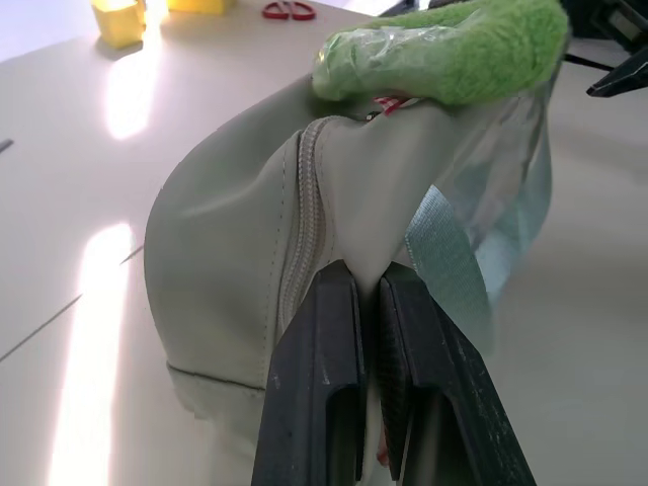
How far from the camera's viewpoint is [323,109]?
0.137 m

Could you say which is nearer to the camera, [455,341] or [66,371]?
[455,341]

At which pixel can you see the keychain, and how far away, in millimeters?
[389,103], 102 millimeters

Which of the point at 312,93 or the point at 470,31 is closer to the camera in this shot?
the point at 470,31

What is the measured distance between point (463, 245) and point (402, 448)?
69 mm

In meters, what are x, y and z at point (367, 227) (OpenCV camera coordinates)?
(0.010, -0.004, 0.091)

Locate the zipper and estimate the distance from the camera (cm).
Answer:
(301, 232), 11.0 cm

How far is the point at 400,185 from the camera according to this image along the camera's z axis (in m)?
0.091

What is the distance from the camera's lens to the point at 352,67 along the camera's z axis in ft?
0.367

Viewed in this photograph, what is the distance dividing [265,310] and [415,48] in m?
0.083

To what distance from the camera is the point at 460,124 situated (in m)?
0.100

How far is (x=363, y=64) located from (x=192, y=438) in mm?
198

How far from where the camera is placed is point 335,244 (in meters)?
0.105

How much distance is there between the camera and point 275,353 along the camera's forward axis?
0.220 feet

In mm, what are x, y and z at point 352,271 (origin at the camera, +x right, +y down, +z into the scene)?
(6, 6, 92)

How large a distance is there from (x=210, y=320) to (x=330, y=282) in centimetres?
6.5

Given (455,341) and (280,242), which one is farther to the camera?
(280,242)

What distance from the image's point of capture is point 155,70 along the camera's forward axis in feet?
1.677

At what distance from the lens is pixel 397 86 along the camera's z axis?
10.2cm
